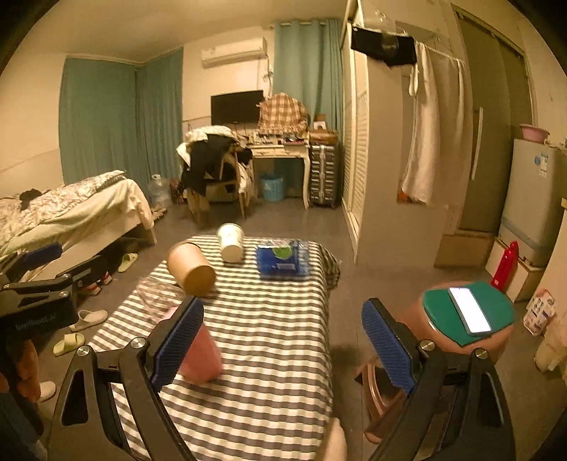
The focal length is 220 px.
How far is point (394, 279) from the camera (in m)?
1.254
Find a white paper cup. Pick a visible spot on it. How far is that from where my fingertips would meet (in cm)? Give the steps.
Where the fingertips would meet: at (285, 298), depth ≈ 12.9 cm
White paper cup: at (229, 234), depth ≈ 52.7 cm
Ahead = object depth - fingertip depth = 52.7 - 12.9 = 39.8 cm
Right of the fingertips ≈ -13.4 cm
Down from the fingertips ≈ -4.6 cm
Distance = √(ahead² + right² + down²) = √(39.8² + (-13.4)² + (-4.6)²) = 42.2 cm
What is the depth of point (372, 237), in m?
1.320
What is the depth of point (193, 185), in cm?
178.1
